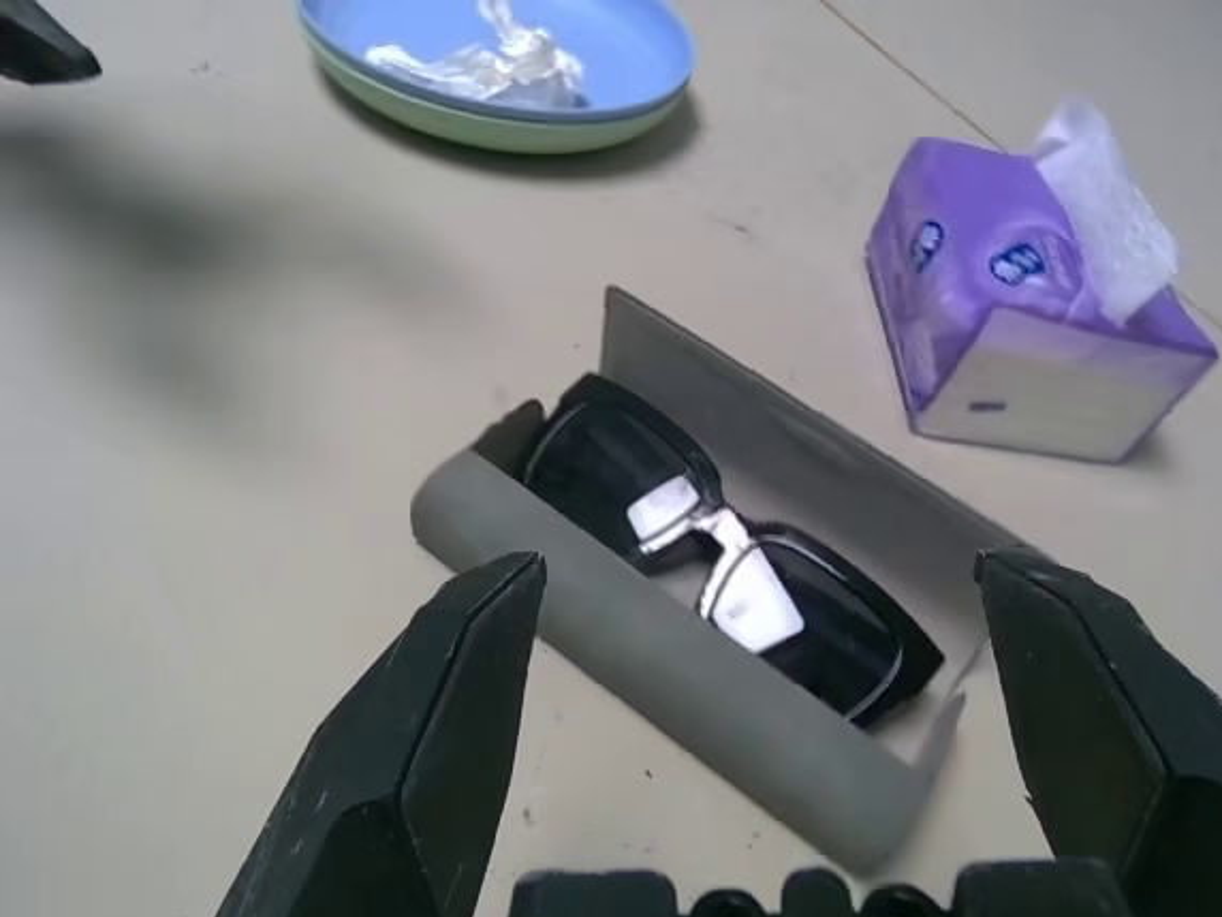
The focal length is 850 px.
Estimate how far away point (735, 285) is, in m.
0.360
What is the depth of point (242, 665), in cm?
20.5
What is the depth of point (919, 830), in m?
0.221
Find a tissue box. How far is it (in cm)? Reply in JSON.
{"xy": [1009, 358], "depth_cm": 29.6}
